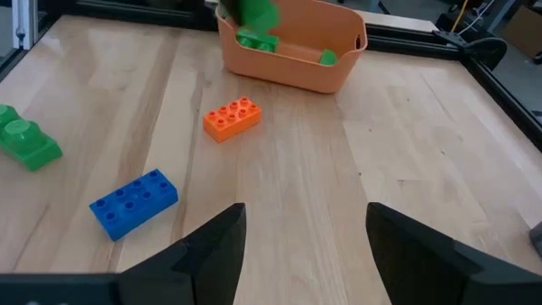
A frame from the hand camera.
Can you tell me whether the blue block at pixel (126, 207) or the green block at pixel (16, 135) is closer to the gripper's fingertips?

The blue block.

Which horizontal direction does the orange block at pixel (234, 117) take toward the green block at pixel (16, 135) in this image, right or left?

Left.

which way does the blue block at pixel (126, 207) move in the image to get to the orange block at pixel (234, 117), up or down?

Up.

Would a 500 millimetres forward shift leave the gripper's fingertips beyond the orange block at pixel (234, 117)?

Yes.

